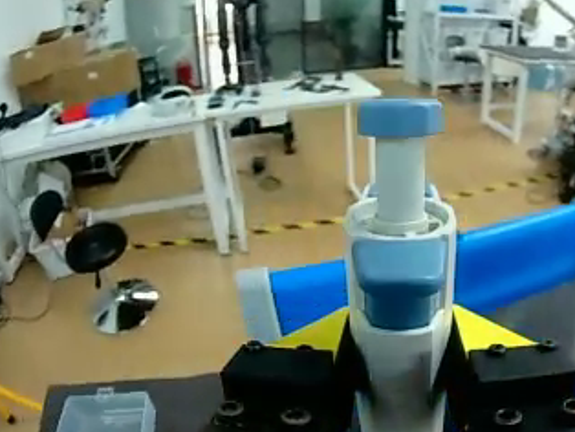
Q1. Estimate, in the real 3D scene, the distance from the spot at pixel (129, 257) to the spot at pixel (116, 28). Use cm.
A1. 408.2 centimeters.

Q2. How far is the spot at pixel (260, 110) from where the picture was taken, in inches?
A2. 64.3 inches.

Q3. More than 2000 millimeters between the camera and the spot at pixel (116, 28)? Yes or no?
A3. Yes.

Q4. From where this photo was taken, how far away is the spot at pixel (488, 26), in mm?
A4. 3915 millimeters.

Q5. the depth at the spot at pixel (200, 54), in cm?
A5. 532.6 centimeters.

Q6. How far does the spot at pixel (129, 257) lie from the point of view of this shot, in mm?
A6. 2114 millimeters.

